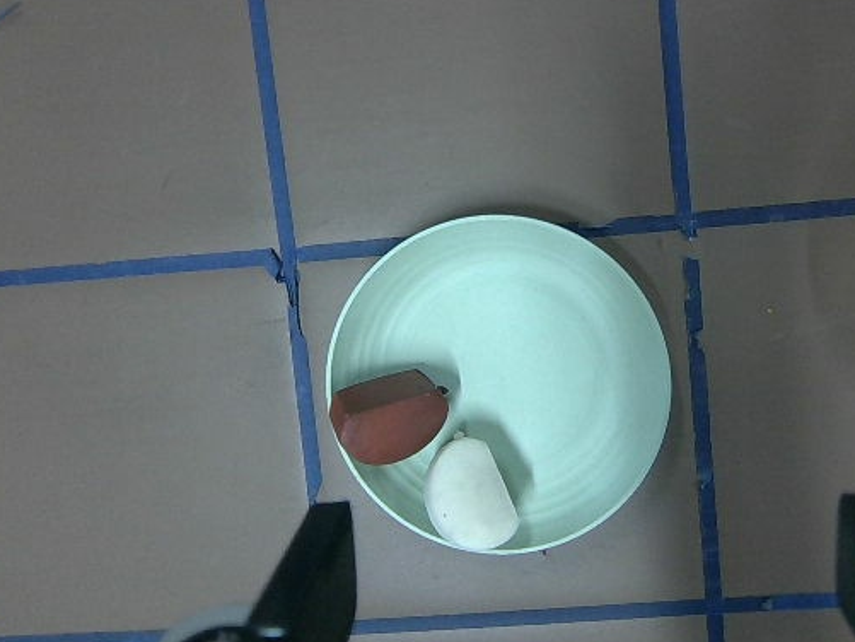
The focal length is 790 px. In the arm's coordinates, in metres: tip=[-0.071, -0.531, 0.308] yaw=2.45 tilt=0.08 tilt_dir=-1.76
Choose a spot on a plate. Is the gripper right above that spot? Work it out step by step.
Plate: at (541, 337)
Spot straight below the gripper: (575, 311)
Gap right in the image ≈ -0.020 m
Gap up in the image ≈ -0.015 m
Image right, in the arm's axes = (cos(yaw), sin(yaw)) = (cos(2.45), sin(2.45)) = (-0.770, 0.638)
Image up, in the arm's axes = (-sin(yaw), cos(yaw)) = (-0.638, -0.770)
Move = gap right × image right + gap up × image up = -0.020 × (-0.770, 0.638) + (-0.015) × (-0.638, -0.770) = (0.025, -0.001) m
New position = tip + move = (-0.071, -0.531) + (0.025, -0.001) = (-0.046, -0.532) m
Length of the move = √(0.025² + (-0.001)²) = 0.025 m
Lined up (within 0.02 m)? 0.025 ≥ 0.02, so no
